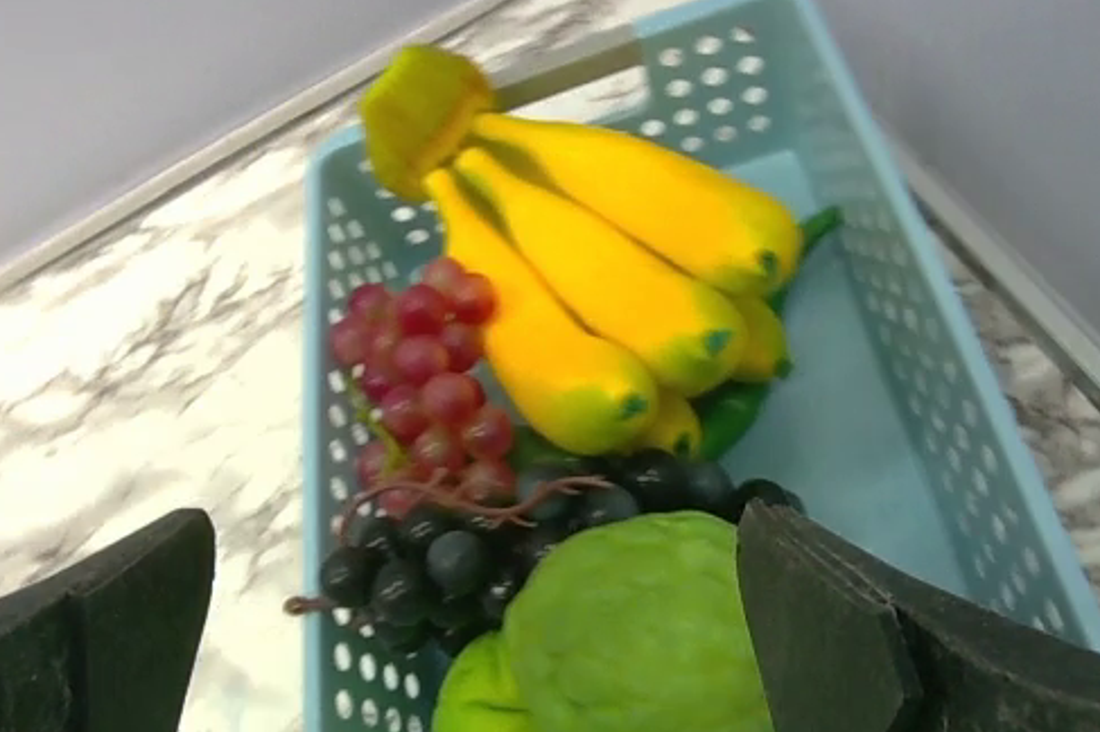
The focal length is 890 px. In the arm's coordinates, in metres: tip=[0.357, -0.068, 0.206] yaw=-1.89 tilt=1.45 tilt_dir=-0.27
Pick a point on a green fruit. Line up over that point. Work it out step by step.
Green fruit: at (629, 645)
Going straight down, the gripper lands at: (572, 633)
Gap right in the image ~ 0.012 m
Gap up in the image ~ -0.005 m
Image right, in the arm's axes = (cos(yaw), sin(yaw)) = (cos(-1.89), sin(-1.89)) = (-0.314, -0.949)
Image up, in the arm's axes = (-sin(yaw), cos(yaw)) = (0.949, -0.314)
Move = gap right * image right + gap up * image up = 0.012 * (-0.314, -0.949) + (-0.005) * (0.949, -0.314) = (-0.009, -0.010) m
Target = tip + move = (0.357, -0.068) + (-0.009, -0.010) = (0.348, -0.078) m
Length of the move = sqrt((-0.009)**2 + (-0.010)**2) = 0.013 m
Lined up before moving (within 0.02 m)? 0.013 < 0.02, so yes
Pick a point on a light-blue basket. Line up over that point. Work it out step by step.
Light-blue basket: at (888, 430)
Going straight down, the gripper lands at: (572, 633)
Gap right in the image ~ 0.091 m
Gap up in the image ~ 0.100 m
Image right, in the arm's axes = (cos(yaw), sin(yaw)) = (cos(-1.89), sin(-1.89)) = (-0.314, -0.949)
Image up, in the arm's axes = (-sin(yaw), cos(yaw)) = (0.949, -0.314)
Move = gap right * image right + gap up * image up = 0.091 * (-0.314, -0.949) + 0.100 * (0.949, -0.314) = (0.066, -0.118) m
Target = tip + move = (0.357, -0.068) + (0.066, -0.118) = (0.423, -0.186) m
Length of the move = sqrt(0.066**2 + (-0.118)**2) = 0.135 m
Lined up before moving (within 0.02 m)? 0.135 >= 0.02, so no
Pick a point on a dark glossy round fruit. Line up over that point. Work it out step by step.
Dark glossy round fruit: at (346, 572)
Going straight down, the gripper lands at: (572, 633)
Gap right in the image ~ -0.072 m
Gap up in the image ~ 0.032 m
Image right, in the arm's axes = (cos(yaw), sin(yaw)) = (cos(-1.89), sin(-1.89)) = (-0.314, -0.949)
Image up, in the arm's axes = (-sin(yaw), cos(yaw)) = (0.949, -0.314)
Move = gap right * image right + gap up * image up = -0.072 * (-0.314, -0.949) + 0.032 * (0.949, -0.314) = (0.053, 0.058) m
Target = tip + move = (0.357, -0.068) + (0.053, 0.058) = (0.410, -0.010) m
Length of the move = sqrt(0.053**2 + 0.058**2) = 0.079 m
Lined up before moving (within 0.02 m)? 0.079 >= 0.02, so no
